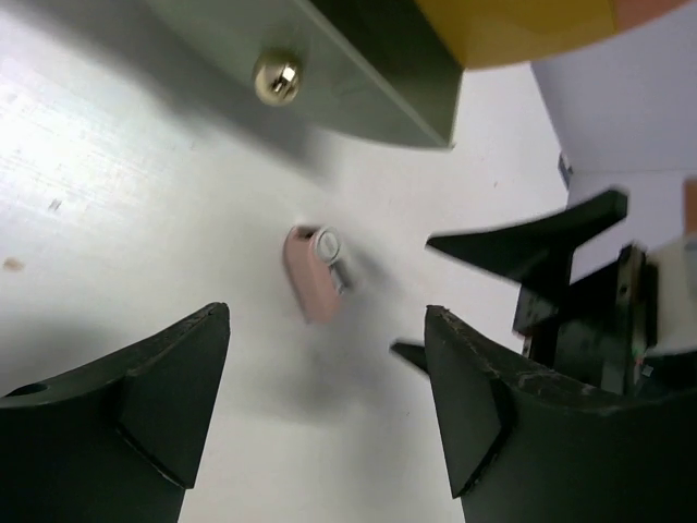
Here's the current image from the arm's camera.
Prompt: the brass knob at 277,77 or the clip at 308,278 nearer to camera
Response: The brass knob is closer to the camera.

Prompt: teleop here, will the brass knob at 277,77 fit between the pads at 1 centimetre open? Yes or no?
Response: No

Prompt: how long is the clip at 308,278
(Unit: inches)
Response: close to 2.6 inches

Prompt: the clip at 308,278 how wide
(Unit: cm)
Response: That'd be about 3.5 centimetres.

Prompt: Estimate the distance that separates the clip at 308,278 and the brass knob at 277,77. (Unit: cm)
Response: About 13.1 centimetres apart.

